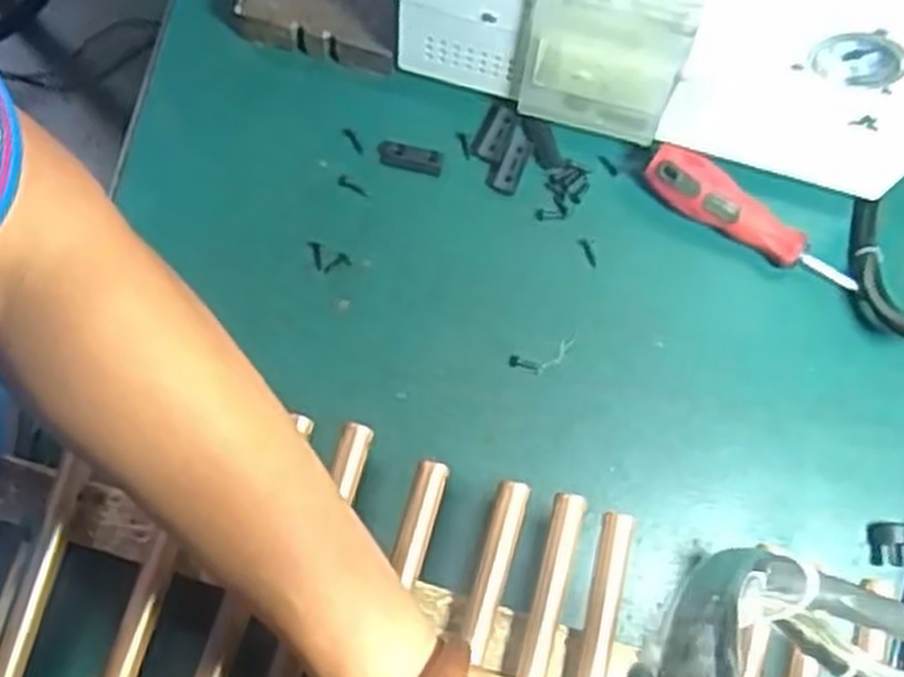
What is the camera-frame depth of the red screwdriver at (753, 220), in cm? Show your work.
Edge pixels: (642, 164), (856, 281)
Physical size across the line of sight ≈ 14.3 cm
Apparent size = sqrt((856 - 642)^2 + (281 - 164)^2) = 244 px
Focal length ≈ 980 px
Depth = focal length * physical size / apparent size = 980 * 14.3 / 244 = 57.4 cm
